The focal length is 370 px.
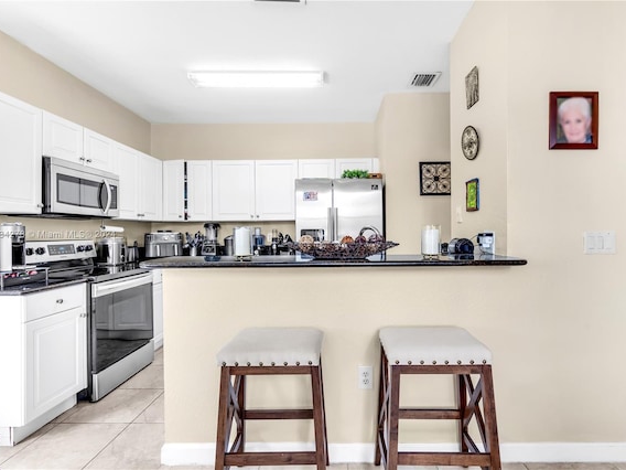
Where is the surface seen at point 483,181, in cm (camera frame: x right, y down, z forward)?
(105, -33, 221)

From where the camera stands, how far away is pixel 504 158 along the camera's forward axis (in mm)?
1950

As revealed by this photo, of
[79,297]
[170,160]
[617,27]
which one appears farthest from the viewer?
[170,160]

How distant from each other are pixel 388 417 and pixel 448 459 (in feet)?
0.88

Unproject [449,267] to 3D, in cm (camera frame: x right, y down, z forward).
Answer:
(71, 17, 188)

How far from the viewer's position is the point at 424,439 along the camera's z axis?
1891 millimetres

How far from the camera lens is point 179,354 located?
1.94 metres

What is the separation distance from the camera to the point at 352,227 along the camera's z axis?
4052 mm

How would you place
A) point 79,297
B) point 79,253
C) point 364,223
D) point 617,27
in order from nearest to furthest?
1. point 617,27
2. point 79,297
3. point 79,253
4. point 364,223

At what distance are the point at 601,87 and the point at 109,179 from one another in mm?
3801

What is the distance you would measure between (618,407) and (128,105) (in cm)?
505

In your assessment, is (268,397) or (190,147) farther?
(190,147)

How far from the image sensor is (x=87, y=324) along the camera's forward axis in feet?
8.62

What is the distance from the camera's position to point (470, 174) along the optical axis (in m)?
2.41

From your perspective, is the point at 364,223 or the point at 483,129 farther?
the point at 364,223

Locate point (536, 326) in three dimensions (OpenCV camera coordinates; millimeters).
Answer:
(1174, 478, 1872)

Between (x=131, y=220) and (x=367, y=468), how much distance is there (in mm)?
3582

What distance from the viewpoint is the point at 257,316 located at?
1937 millimetres

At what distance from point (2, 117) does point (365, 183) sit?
9.94 feet

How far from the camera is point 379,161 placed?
174 inches

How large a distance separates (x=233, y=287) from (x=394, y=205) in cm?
247

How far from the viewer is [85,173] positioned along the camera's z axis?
314 centimetres
